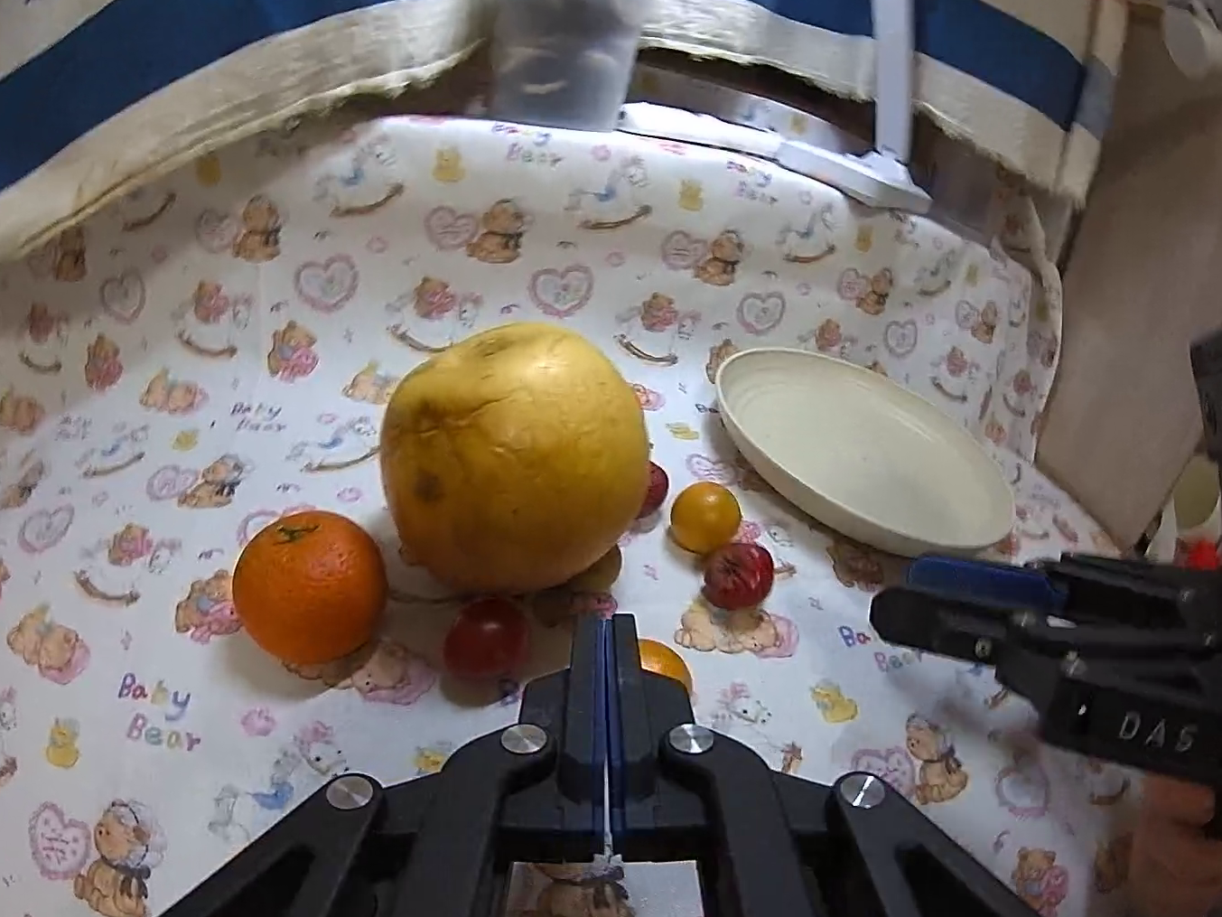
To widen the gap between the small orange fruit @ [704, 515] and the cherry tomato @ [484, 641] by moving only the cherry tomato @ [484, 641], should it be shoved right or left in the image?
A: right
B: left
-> B: left
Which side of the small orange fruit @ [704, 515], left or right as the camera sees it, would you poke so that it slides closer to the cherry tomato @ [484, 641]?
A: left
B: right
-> B: right
